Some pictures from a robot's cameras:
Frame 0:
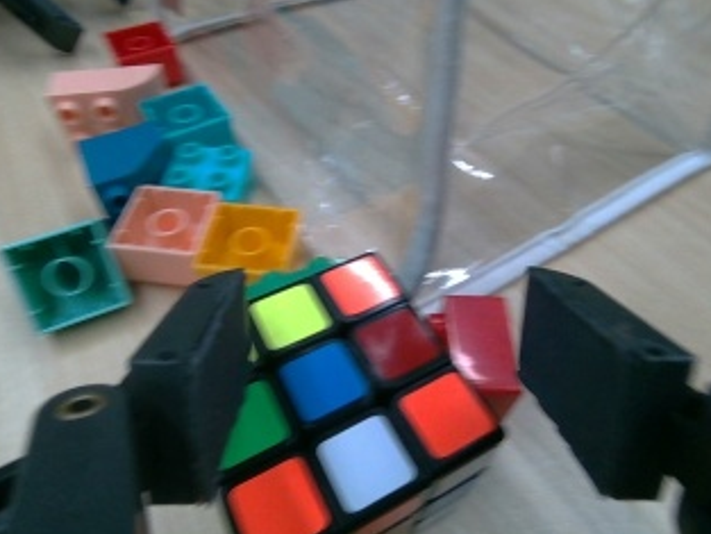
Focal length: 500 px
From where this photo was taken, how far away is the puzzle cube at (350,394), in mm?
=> Looks like 119 millimetres.
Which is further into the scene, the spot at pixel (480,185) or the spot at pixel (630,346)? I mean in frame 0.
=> That's the spot at pixel (480,185).
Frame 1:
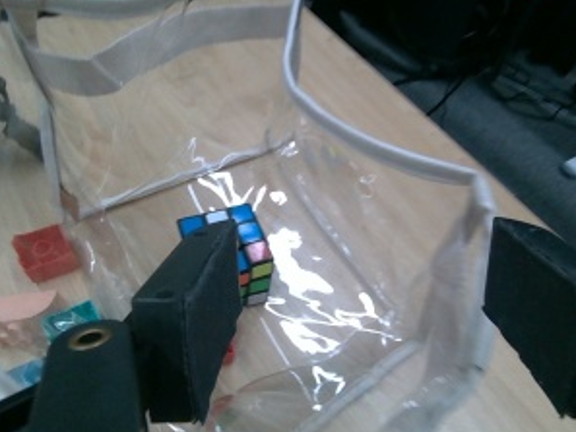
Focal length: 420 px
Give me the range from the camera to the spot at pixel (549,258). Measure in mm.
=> The depth is 75 millimetres.
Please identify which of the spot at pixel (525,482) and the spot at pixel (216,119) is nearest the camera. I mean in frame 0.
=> the spot at pixel (525,482)
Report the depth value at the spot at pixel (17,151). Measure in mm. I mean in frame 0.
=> The spot at pixel (17,151) sits about 234 millimetres away.
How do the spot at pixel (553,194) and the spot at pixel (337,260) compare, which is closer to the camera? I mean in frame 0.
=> The spot at pixel (337,260) is the nearer one.
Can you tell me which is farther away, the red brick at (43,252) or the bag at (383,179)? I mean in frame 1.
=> The more distant is the bag.
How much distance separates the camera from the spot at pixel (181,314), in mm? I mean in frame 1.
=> Estimated at 68 millimetres.
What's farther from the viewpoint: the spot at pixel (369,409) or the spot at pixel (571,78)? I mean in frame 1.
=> It's the spot at pixel (571,78).
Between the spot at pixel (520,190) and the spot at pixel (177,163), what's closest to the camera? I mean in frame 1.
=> The spot at pixel (177,163) is closer.
